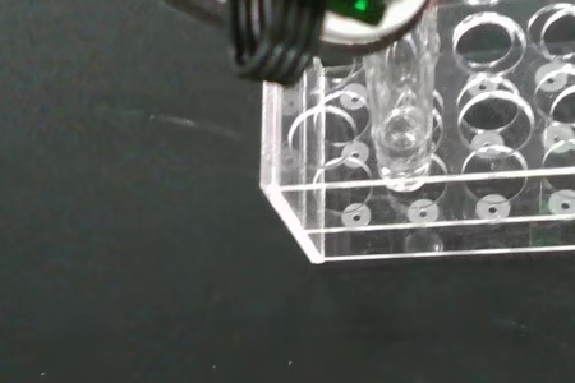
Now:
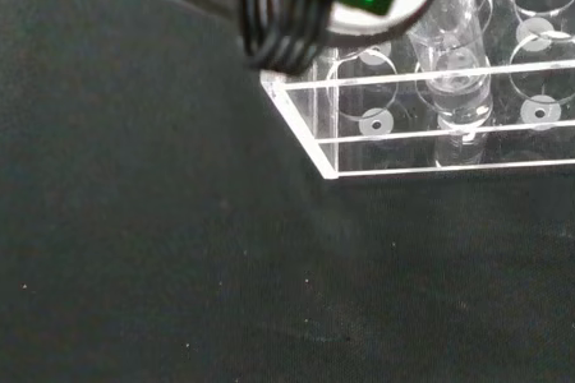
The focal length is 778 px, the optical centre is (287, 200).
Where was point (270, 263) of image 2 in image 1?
[258, 344]
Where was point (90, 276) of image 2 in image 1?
[99, 356]
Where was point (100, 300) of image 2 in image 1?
[108, 378]
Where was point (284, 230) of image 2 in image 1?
[270, 315]
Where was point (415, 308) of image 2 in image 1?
out of view
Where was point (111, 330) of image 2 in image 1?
out of view
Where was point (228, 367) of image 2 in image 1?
out of view
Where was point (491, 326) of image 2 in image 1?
out of view
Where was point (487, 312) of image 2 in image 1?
out of view
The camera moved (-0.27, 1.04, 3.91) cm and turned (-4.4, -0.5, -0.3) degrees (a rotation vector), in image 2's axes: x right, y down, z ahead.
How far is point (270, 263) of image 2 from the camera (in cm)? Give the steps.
Match in image 1: (258, 344)
Lens distortion: small
With the camera's turn undone = (258, 344) rotated by (4.4, 0.5, 0.3) degrees = (264, 283)
Parallax in y = 283 - 263 = 20 px
Pixels from centre = 283 - 200 = 83 px
Depth = (focal length * move down - pixels from centre * move ahead) / parallax = (778 * 1.04 - 83 * 3.91) / 20 = (809.12 - 324.53) / 20 = 484.59 / 20 = 24.2 cm
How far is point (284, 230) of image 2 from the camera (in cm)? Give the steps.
Match in image 1: (270, 315)
Lens distortion: small
With the camera's turn undone = (270, 315) rotated by (4.4, 0.5, 0.3) degrees = (276, 254)
Parallax in y = 254 - 230 = 24 px
Pixels from centre = 254 - 200 = 54 px
Depth = (focal length * move down - pixels from centre * move ahead) / parallax = (778 * 1.04 - 54 * 3.91) / 24 = (809.12 - 211.14) / 24 = 597.98 / 24 = 24.9 cm
